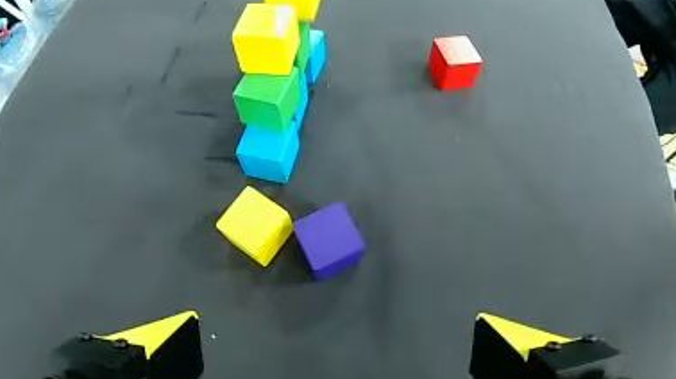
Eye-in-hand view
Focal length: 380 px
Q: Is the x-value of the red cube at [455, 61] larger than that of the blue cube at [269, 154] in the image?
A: yes
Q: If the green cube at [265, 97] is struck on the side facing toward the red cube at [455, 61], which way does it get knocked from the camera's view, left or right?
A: left
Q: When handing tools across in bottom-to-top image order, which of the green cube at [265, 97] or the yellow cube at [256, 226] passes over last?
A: the green cube
